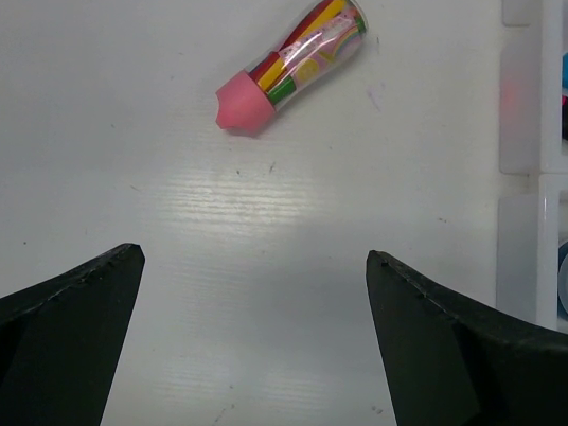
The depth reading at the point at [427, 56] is 0.342 m.
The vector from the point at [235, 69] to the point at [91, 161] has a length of 0.145 m.
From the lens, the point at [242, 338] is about 0.338 m away.
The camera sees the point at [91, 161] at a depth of 0.345 m.
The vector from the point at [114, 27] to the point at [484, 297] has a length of 0.380 m.
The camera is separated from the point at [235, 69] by 0.345 m.
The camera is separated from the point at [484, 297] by 0.334 m.
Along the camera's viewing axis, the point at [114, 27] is 0.349 m out.
